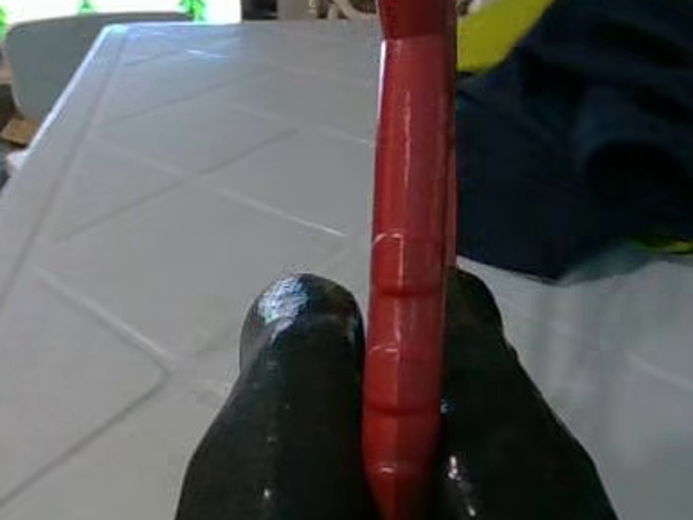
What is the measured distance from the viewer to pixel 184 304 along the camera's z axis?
253mm

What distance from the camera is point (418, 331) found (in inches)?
2.45

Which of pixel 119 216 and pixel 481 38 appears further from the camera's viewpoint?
pixel 481 38

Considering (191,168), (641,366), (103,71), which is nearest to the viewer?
(641,366)

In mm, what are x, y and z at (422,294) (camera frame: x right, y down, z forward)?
(6, 3, 62)

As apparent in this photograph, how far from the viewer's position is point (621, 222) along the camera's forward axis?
29.5 centimetres

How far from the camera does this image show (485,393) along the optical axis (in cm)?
6.6

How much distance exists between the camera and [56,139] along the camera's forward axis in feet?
1.34

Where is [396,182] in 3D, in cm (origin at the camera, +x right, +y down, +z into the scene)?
(0.4, -0.7, 6.4)

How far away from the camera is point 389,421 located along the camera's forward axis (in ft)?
0.20

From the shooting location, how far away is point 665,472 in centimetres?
19.5

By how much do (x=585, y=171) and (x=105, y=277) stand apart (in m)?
0.19

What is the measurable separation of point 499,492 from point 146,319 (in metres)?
0.20

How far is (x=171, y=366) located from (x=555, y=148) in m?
0.19

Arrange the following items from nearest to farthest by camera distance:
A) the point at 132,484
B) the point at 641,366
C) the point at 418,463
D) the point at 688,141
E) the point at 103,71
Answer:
1. the point at 418,463
2. the point at 132,484
3. the point at 641,366
4. the point at 688,141
5. the point at 103,71

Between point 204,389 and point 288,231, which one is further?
point 288,231

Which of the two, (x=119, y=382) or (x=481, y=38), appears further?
(x=481, y=38)

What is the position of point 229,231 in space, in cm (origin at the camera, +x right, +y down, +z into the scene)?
(-5.0, -1.2, 30.6)

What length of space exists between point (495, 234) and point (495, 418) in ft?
0.81

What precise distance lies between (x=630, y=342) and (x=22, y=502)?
7.50 inches

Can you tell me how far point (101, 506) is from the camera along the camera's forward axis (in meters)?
0.17

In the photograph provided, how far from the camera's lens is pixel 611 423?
0.21 m

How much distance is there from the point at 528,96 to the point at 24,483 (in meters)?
0.28
